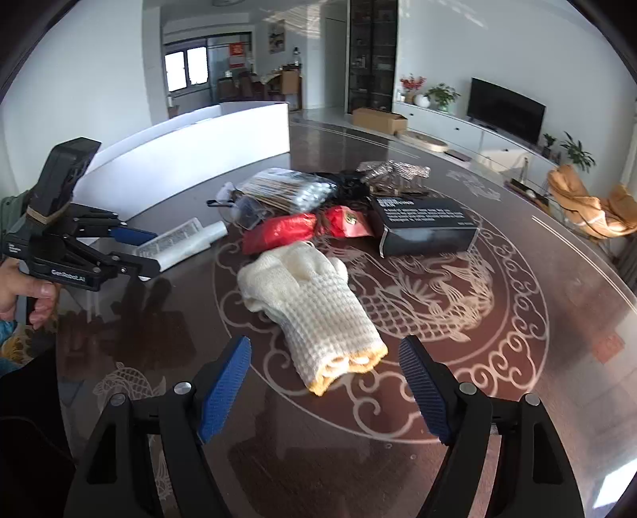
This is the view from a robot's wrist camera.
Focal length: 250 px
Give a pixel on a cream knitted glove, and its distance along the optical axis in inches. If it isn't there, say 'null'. column 311, row 295, 5.4 inches
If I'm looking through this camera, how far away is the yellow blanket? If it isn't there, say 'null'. null
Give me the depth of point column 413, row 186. Approximately 9.5 inches
